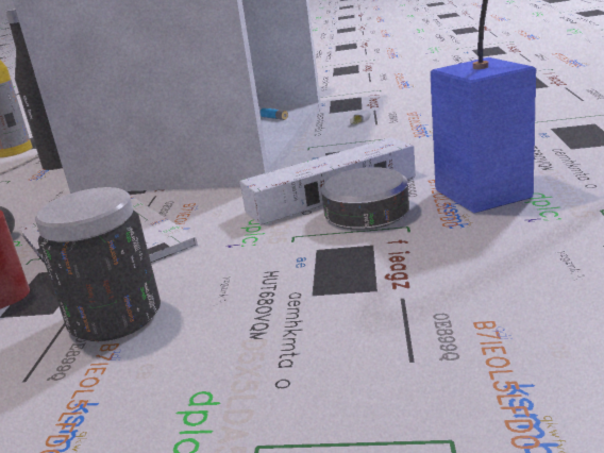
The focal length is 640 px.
### From where the camera is, is the jar at x=98, y=263 the more distant one compared to the can at x=365, y=198?
[A] No
[B] Yes
A

### From where the camera is, is point x=392, y=76 the more distant one compared to point x=402, y=295?
[A] Yes
[B] No
A

### From where the camera is, is point x=155, y=102 the more distant one compared to point x=24, y=280?
[A] No
[B] Yes
B

### From where the camera is, is point x=79, y=11 the more distant one compared to point x=389, y=200?
[A] No
[B] Yes
B

### Need depth of point x=263, y=81 from the camera.
[A] 194.0 cm
[B] 103.5 cm
B

